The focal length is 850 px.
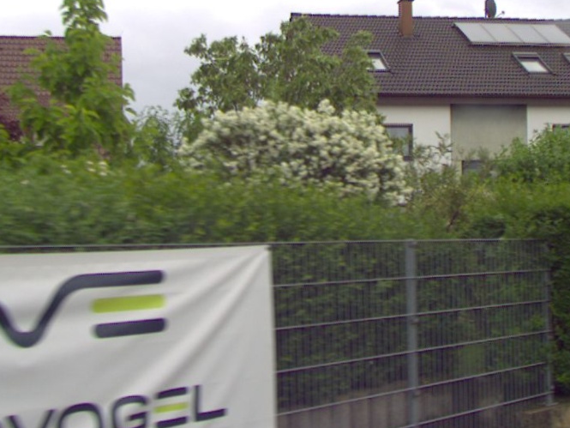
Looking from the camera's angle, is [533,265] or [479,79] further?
[479,79]

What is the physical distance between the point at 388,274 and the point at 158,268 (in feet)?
7.29

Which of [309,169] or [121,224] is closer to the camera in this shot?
[121,224]

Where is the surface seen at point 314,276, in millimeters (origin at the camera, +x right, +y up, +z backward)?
(163, -351, -4913)

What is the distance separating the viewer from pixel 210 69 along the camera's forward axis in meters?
19.4

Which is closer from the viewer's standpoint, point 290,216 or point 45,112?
point 290,216

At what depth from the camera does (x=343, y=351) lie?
5.11 meters

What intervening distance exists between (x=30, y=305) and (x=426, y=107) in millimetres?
28235

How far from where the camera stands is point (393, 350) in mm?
5401

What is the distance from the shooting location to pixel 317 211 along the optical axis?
5113 mm

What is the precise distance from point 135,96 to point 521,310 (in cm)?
445

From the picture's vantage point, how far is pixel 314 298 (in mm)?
4895

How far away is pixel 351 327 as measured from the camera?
529 centimetres

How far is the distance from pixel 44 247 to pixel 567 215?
12.1ft

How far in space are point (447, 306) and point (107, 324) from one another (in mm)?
3157

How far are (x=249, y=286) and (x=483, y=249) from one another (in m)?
2.66

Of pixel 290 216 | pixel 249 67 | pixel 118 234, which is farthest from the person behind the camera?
pixel 249 67

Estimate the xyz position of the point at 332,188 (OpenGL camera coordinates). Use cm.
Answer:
(28, 15, -528)

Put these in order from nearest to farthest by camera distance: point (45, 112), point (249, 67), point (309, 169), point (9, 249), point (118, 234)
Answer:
1. point (9, 249)
2. point (118, 234)
3. point (309, 169)
4. point (45, 112)
5. point (249, 67)

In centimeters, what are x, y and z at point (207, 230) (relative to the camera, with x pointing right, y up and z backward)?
(-41, -8, -447)

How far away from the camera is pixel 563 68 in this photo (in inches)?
1288

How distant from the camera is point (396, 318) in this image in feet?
17.5

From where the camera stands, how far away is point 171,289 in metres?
3.68
